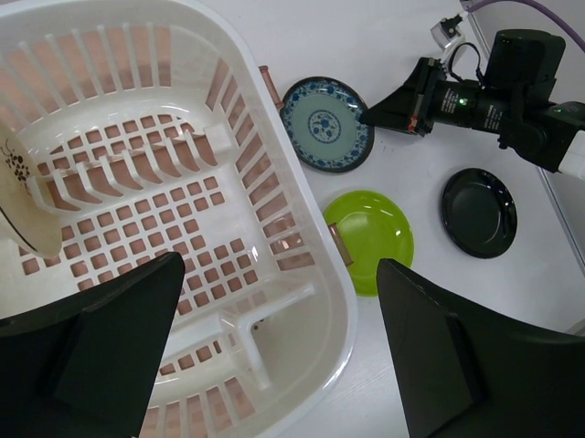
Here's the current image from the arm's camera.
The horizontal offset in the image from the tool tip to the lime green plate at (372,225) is five inches to the right.
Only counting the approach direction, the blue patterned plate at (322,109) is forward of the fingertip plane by fifteen inches.
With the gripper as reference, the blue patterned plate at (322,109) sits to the right.
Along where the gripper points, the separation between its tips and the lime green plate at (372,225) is ten inches.
